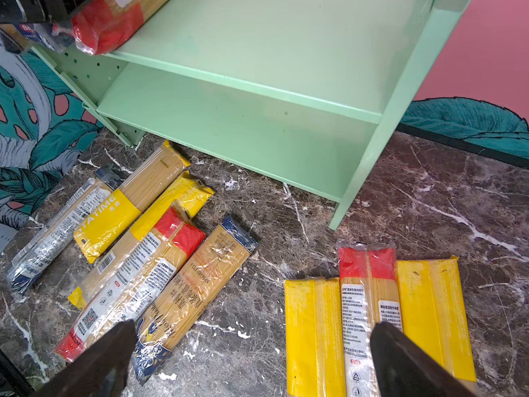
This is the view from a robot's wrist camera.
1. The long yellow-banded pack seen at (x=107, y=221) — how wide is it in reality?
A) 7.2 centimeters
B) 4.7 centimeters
A
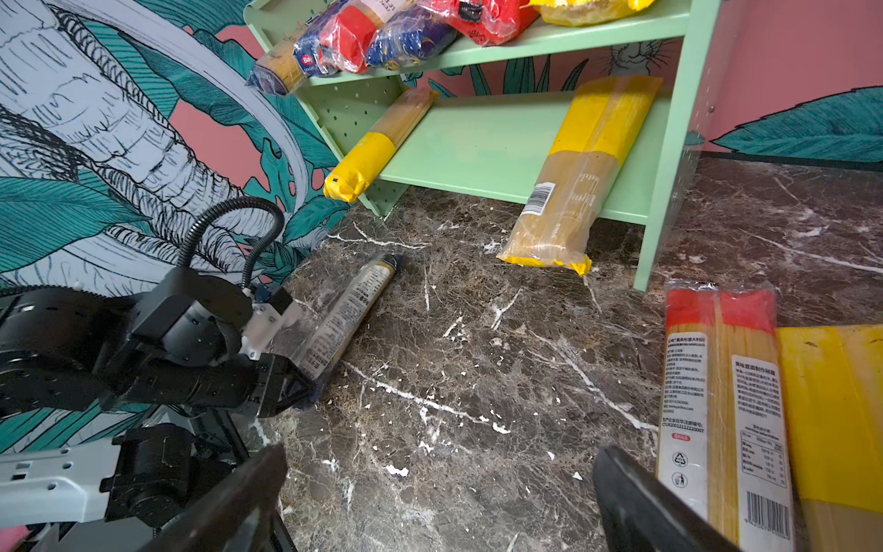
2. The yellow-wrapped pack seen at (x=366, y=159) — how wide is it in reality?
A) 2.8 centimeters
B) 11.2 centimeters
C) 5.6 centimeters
C
